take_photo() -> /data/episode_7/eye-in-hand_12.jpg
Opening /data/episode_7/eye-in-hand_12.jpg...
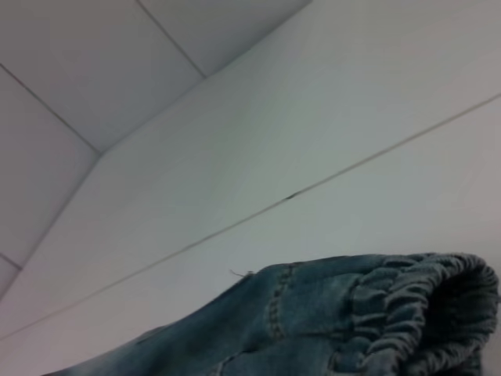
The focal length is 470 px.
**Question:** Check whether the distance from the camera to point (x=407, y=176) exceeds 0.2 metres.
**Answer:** yes

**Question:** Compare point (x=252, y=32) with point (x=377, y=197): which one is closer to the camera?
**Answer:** point (x=377, y=197)

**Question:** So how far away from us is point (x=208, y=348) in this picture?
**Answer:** about 0.318 metres

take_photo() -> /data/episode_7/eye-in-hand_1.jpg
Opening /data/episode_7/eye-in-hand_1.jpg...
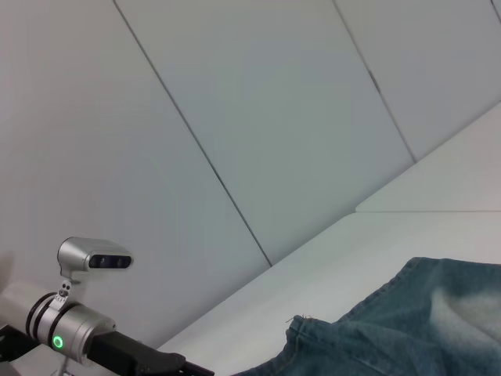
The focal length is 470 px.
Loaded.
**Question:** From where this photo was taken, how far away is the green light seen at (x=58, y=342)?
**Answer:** about 0.477 metres

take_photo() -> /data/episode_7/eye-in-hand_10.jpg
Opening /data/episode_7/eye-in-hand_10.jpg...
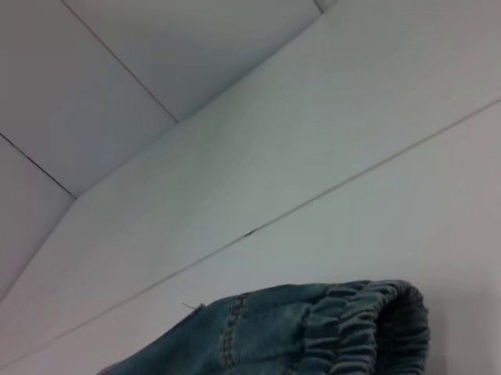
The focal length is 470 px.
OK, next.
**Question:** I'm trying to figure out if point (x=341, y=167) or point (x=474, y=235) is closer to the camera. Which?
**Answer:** point (x=474, y=235)

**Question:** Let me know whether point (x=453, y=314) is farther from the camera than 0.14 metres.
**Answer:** yes

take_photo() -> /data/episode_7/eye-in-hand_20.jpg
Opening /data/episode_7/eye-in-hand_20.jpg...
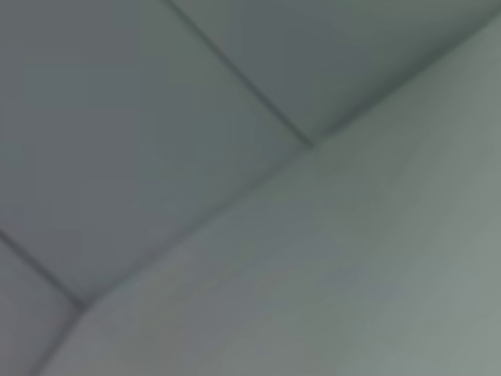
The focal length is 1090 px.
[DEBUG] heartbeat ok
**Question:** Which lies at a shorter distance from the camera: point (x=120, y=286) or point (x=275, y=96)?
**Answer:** point (x=275, y=96)

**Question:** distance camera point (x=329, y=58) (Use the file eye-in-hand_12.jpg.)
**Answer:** about 0.628 metres

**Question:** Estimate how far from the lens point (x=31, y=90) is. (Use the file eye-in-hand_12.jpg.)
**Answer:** about 1.100 metres

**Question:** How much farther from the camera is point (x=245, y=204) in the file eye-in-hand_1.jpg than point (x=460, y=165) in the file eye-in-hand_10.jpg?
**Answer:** 0.570 metres

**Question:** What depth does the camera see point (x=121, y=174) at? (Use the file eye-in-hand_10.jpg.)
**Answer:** about 1.112 metres

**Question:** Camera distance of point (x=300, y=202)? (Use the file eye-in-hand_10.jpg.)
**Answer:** about 0.446 metres

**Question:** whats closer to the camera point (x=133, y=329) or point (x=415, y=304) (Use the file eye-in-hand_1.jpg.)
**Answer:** point (x=415, y=304)

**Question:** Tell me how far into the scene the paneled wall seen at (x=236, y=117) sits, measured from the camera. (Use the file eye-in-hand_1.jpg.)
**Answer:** about 0.895 metres

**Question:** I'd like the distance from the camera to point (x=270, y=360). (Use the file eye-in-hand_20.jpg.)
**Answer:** about 0.751 metres

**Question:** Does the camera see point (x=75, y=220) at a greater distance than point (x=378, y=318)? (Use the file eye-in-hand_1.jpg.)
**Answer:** yes

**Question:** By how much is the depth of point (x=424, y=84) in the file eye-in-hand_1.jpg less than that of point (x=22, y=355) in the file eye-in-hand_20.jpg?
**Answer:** 0.207 metres

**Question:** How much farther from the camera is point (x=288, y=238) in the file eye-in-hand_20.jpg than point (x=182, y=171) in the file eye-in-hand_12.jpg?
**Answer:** 0.229 metres

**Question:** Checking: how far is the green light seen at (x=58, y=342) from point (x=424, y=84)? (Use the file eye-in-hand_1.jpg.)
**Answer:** about 0.874 metres

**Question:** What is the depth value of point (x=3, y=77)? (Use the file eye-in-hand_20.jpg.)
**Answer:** about 1.164 metres

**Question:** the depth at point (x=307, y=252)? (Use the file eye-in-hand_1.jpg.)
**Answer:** about 0.863 metres

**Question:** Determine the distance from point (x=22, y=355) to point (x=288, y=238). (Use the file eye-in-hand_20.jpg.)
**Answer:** about 0.422 metres

